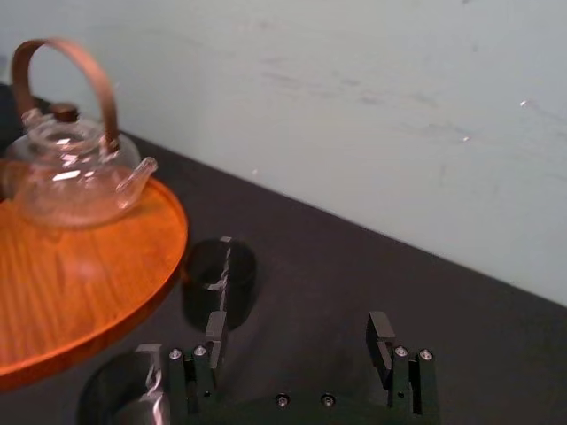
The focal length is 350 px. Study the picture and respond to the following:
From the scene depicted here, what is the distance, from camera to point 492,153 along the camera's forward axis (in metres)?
0.388

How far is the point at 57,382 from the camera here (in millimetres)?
253

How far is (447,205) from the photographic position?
437 mm

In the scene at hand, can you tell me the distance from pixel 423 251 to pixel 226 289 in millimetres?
297

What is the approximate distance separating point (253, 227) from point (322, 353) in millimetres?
194

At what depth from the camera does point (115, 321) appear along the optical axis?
279 millimetres

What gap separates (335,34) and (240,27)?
13.2cm

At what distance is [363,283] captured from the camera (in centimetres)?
39.6

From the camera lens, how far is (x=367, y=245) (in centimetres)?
45.9

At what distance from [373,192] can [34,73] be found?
71.1 cm

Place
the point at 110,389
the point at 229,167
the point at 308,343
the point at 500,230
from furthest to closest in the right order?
the point at 229,167 > the point at 500,230 > the point at 308,343 > the point at 110,389

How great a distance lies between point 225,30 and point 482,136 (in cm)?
35.1

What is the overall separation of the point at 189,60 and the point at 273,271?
34.5 cm

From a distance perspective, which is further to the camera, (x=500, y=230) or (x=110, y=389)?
(x=500, y=230)

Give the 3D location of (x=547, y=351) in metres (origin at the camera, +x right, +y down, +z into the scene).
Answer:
(0.268, 0.136, 0.353)

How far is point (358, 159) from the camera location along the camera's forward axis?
0.463 metres

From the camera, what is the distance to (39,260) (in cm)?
34.4

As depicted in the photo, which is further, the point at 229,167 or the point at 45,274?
the point at 229,167

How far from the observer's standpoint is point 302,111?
0.468 m

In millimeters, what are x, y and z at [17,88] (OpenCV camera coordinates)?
(-288, -140, 371)

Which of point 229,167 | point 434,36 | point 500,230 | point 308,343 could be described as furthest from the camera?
point 229,167

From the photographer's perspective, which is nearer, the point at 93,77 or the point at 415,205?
the point at 93,77

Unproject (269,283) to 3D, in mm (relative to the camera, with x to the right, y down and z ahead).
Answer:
(-17, 70, 372)
